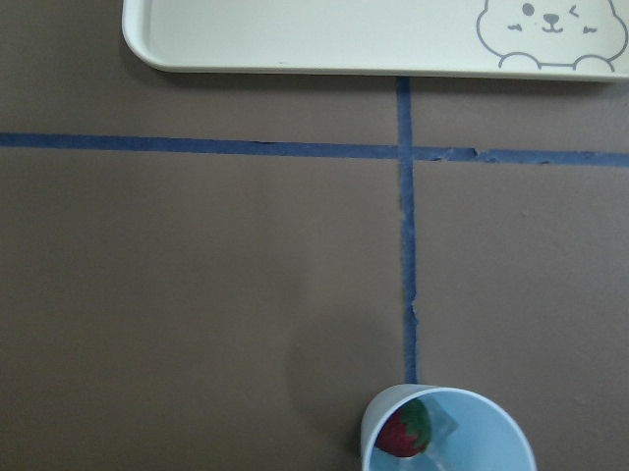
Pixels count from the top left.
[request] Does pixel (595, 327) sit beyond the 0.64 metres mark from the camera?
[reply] No
